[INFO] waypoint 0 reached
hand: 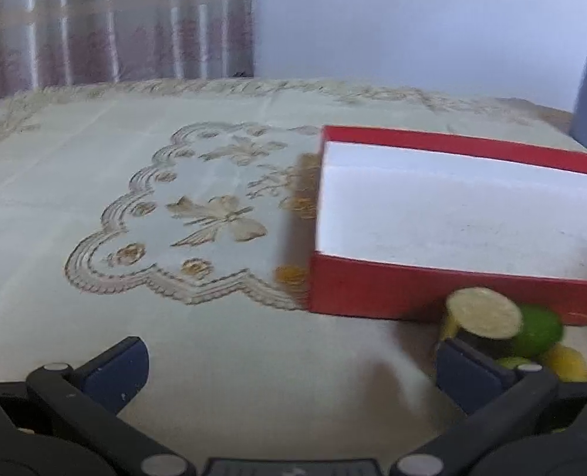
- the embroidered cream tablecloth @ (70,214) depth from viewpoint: 11 in
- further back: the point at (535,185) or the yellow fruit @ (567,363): the point at (535,185)
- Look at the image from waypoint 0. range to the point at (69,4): 30 in
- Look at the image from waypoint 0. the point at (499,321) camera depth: 6 in
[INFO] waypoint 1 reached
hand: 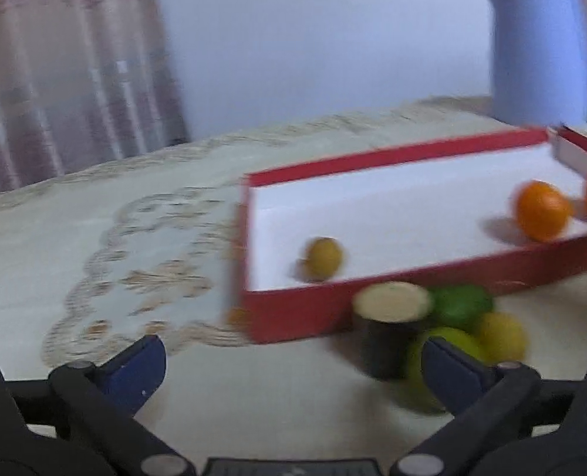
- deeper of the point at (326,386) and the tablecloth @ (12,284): the tablecloth @ (12,284)
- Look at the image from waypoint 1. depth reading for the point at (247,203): 13 in
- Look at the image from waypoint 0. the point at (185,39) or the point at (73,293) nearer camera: the point at (73,293)
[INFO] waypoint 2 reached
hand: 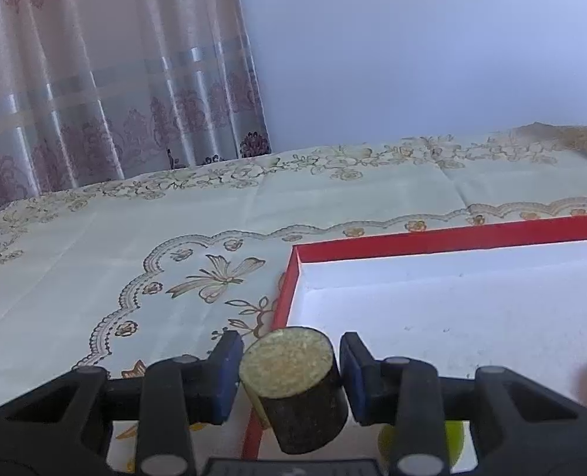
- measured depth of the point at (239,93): 50 in
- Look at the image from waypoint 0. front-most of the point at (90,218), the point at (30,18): the point at (90,218)
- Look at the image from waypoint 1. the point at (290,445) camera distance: 6 in
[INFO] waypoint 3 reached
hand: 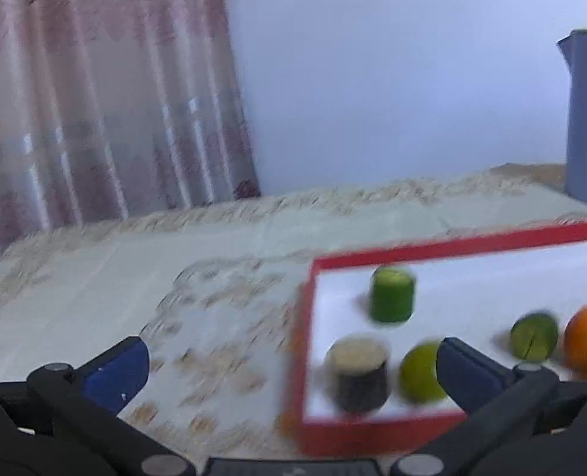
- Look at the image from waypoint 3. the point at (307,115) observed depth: 49 in
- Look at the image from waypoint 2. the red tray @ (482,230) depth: 11 in
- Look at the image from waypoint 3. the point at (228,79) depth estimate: 51 in
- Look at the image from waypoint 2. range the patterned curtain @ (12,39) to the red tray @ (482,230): 35 in
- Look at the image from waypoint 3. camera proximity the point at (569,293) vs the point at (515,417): the point at (515,417)
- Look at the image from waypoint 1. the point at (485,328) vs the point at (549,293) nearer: the point at (485,328)
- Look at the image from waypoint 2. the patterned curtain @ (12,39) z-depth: 26 in
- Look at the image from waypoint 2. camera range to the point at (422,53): 39 in
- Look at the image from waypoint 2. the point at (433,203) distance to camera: 15 in
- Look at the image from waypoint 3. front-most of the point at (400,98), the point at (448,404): the point at (448,404)
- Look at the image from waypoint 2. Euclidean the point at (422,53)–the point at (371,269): 35 in
